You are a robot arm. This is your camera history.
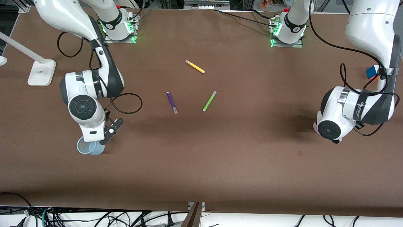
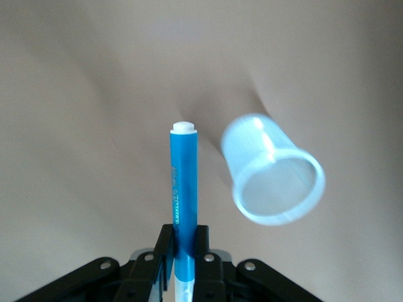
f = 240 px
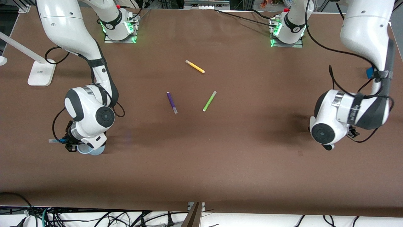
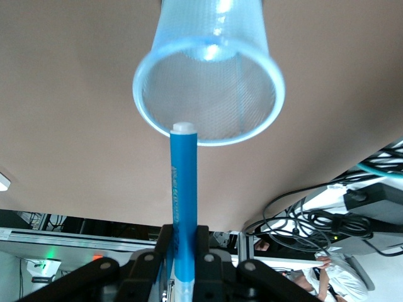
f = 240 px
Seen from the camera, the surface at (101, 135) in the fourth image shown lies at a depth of 34.7 cm.
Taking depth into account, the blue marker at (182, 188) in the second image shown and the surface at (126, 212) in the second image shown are 24.7 cm apart.
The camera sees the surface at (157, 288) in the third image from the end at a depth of 10.5 cm.
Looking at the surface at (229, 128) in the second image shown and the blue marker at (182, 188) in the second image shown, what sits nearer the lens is the blue marker at (182, 188) in the second image shown.
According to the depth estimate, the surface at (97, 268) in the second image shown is 10.7 cm from the camera.
